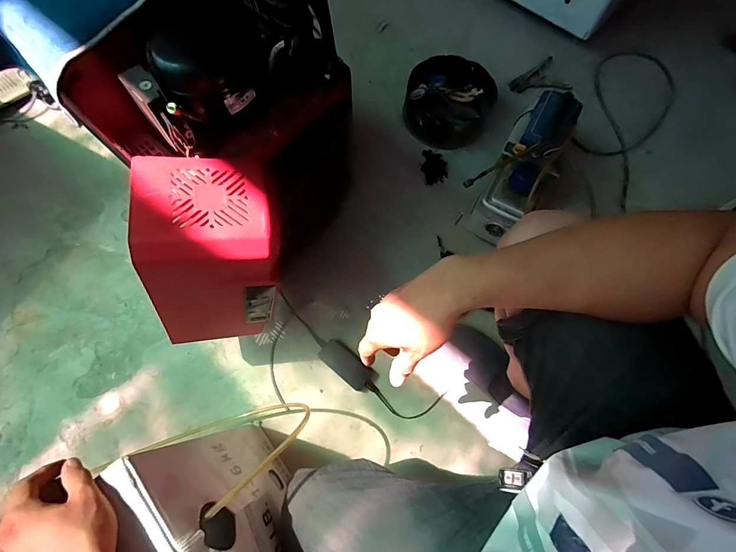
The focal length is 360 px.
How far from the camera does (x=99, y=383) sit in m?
0.810

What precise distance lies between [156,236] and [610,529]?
0.500 meters

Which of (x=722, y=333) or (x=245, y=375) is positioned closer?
(x=722, y=333)

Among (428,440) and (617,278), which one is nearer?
(617,278)

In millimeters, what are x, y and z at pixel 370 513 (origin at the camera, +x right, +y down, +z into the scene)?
(4, 315, 483)

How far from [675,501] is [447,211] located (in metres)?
0.834

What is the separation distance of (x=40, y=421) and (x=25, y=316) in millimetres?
249

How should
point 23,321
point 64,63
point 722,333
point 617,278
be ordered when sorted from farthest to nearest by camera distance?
point 23,321 > point 64,63 > point 617,278 > point 722,333

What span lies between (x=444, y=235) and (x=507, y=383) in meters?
0.392

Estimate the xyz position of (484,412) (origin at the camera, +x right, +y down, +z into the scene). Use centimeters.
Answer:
(25.1, 29.5, 78.5)

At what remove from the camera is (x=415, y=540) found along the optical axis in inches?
18.00

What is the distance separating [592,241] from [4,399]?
45.38 inches

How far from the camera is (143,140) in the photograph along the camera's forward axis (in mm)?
533

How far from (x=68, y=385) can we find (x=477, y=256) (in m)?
0.933

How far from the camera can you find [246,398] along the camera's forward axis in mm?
801

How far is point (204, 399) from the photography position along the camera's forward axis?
0.804 m

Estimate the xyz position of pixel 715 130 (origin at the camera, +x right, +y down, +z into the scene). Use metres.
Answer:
(0.916, -0.385, 0.963)

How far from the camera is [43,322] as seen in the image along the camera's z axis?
0.850m

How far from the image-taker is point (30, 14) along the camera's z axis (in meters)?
0.422

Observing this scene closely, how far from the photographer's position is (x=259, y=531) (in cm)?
48.6

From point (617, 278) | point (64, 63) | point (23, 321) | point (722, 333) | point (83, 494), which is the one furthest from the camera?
point (23, 321)

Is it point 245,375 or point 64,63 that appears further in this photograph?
point 245,375

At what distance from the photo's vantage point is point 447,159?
1.010m
